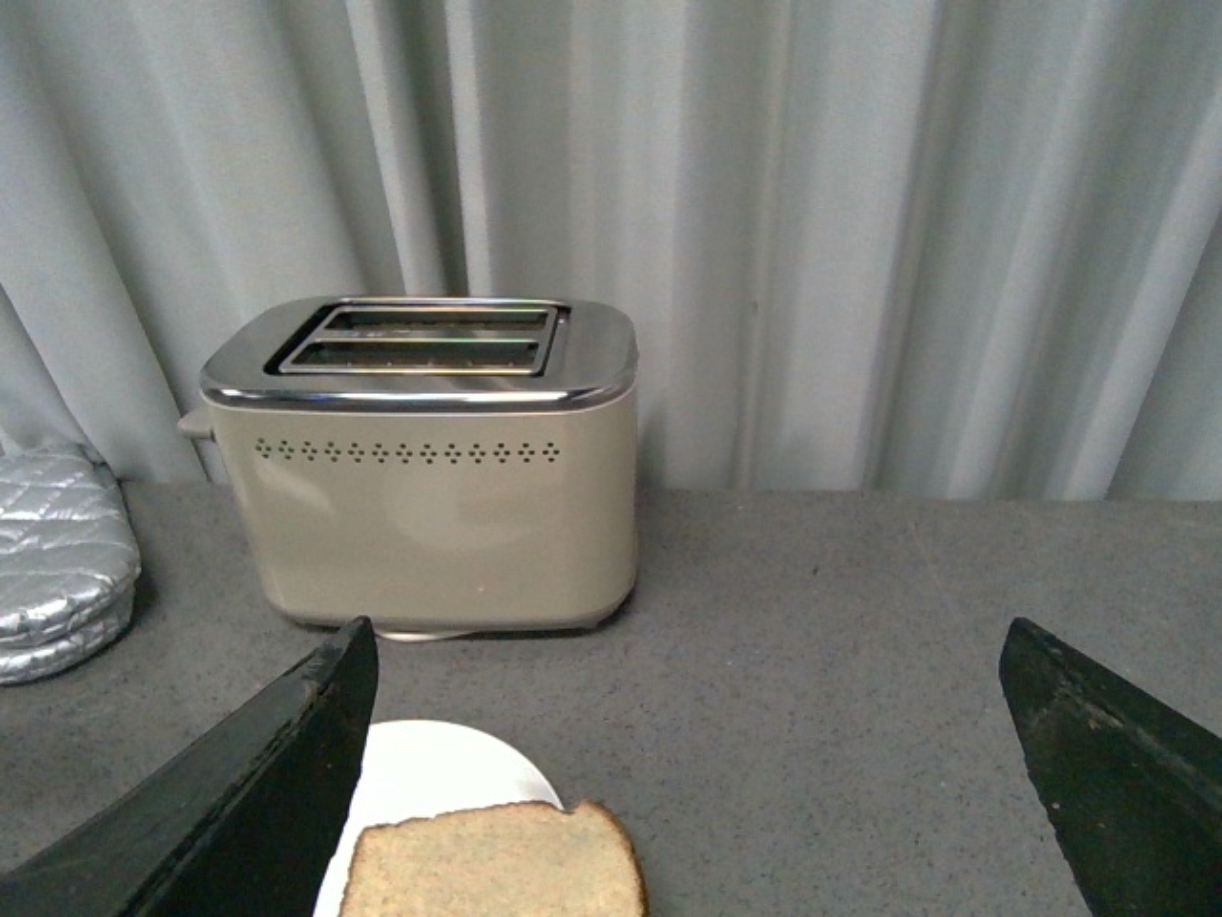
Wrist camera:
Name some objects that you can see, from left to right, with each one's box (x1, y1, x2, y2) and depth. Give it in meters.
- white curtain: [0, 0, 1222, 499]; 0.574 m
- silver quilted object: [0, 445, 139, 684]; 0.510 m
- beige toaster: [197, 296, 638, 636]; 0.418 m
- white plate: [313, 720, 561, 917]; 0.408 m
- bread slice: [340, 800, 647, 917]; 0.343 m

